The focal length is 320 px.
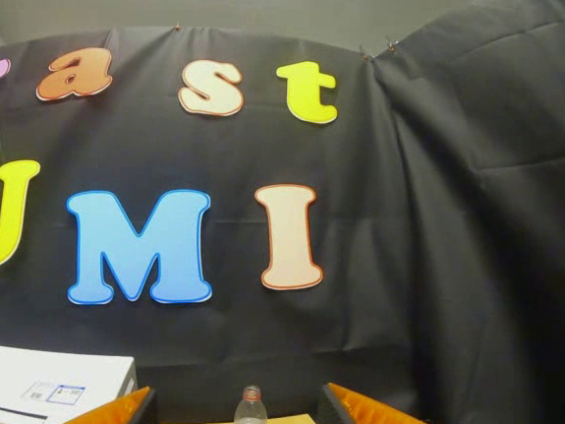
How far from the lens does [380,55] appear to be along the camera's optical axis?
3.323 feet

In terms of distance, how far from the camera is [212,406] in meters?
0.624

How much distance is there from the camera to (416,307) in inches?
31.91

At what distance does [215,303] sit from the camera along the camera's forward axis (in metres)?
0.716

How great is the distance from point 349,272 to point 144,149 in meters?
0.661

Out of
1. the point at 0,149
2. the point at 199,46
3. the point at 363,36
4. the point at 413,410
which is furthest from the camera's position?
the point at 363,36

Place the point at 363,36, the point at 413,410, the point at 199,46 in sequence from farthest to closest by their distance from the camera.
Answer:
the point at 363,36
the point at 199,46
the point at 413,410

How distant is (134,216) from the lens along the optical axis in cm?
69.1

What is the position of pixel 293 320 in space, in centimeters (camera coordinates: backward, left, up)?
(-76.9, -3.4, -31.4)

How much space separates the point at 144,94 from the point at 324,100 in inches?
21.62

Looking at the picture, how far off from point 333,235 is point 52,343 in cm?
80.9

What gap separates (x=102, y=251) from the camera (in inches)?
25.40

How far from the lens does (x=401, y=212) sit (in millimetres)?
889

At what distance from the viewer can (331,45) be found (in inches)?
41.17

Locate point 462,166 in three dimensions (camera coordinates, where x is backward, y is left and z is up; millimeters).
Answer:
(-741, -487, 156)

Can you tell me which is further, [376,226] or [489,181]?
[376,226]

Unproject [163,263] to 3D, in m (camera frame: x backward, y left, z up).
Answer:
(-0.693, 0.279, -0.133)

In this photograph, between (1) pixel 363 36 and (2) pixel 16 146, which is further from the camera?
(1) pixel 363 36

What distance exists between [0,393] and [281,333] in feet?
2.162

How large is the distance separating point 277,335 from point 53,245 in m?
0.621

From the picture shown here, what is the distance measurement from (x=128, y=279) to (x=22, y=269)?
0.936ft

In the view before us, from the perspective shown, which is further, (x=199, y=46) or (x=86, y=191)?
(x=199, y=46)

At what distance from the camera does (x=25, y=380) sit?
0.301 meters
